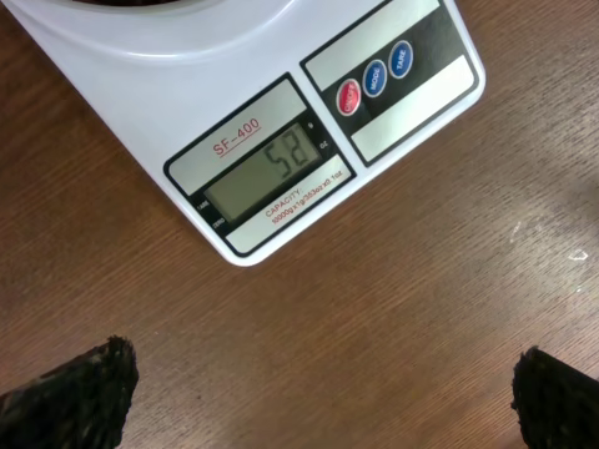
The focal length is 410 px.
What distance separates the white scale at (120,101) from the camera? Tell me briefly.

The depth is 0.168 m.

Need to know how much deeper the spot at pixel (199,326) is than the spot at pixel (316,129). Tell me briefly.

0.035 m more distance.

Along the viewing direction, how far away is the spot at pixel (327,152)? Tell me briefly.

It's roughly 0.186 m from the lens.

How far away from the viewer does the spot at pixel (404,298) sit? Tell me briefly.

Its depth is about 0.223 m.

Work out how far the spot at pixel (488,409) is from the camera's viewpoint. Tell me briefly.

About 0.243 m.

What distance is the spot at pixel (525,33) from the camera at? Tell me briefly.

It's about 0.198 m away.

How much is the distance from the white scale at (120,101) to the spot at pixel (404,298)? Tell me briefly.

I'd say 0.168 m.

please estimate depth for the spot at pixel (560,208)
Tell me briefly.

It's roughly 0.219 m from the lens.

